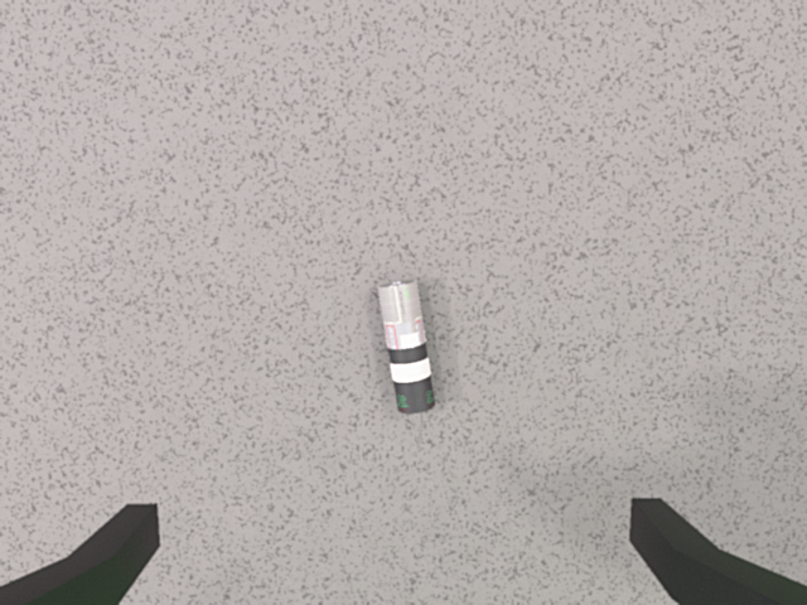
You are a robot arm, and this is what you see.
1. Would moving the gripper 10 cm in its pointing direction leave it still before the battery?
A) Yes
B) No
A)
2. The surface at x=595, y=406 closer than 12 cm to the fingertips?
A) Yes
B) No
B)
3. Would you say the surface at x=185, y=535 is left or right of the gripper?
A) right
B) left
B)
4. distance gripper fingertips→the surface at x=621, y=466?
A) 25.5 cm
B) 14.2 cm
A)
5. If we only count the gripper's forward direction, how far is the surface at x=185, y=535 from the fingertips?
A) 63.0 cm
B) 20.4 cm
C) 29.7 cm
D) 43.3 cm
B)
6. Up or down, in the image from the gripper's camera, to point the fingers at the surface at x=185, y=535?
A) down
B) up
A)
